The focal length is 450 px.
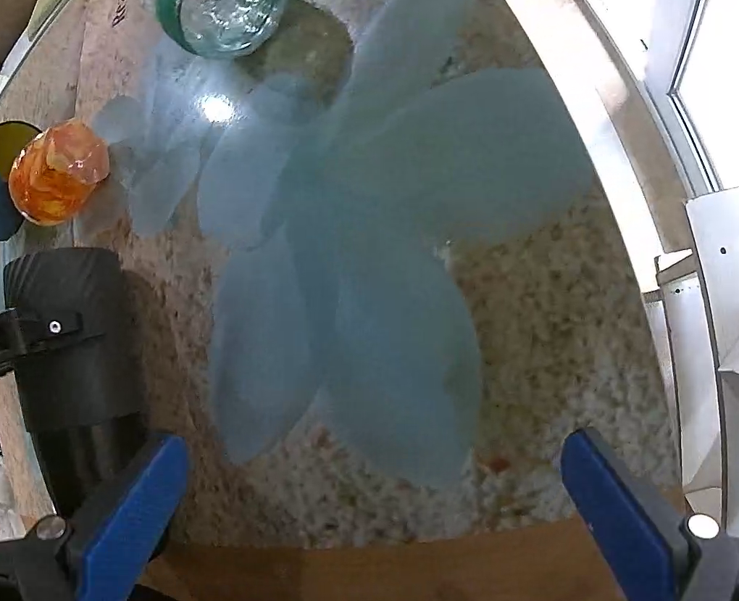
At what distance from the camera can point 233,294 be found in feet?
0.670

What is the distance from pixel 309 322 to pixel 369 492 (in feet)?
0.247

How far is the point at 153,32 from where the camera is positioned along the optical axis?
0.256m

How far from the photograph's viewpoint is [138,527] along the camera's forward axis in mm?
78

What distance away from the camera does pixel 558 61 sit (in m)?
0.820

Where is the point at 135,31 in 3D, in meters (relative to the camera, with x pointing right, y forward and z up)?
(-0.186, 0.269, 0.212)

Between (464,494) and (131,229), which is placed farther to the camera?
(131,229)

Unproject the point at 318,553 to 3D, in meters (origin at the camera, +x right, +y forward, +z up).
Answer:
(-0.024, 0.181, -0.116)

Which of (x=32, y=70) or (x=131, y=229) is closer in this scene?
(x=131, y=229)

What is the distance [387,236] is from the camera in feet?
0.561

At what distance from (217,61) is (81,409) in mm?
201

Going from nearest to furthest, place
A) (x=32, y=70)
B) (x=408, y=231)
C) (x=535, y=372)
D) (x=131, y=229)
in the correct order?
(x=535, y=372), (x=408, y=231), (x=131, y=229), (x=32, y=70)

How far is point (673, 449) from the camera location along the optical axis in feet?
0.398

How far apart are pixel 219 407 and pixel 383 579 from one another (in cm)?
11.3

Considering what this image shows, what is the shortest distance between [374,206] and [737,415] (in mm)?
341

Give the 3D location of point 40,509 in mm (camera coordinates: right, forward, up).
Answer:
(-348, 334, -218)

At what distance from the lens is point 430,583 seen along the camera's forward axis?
15.7cm

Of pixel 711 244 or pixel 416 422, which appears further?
pixel 711 244

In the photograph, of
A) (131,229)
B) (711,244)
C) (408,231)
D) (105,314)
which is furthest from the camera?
(711,244)

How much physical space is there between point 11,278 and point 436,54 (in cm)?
23.1

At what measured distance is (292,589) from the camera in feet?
0.615

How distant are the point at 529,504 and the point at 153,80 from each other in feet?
1.046

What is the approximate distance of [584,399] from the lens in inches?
5.40
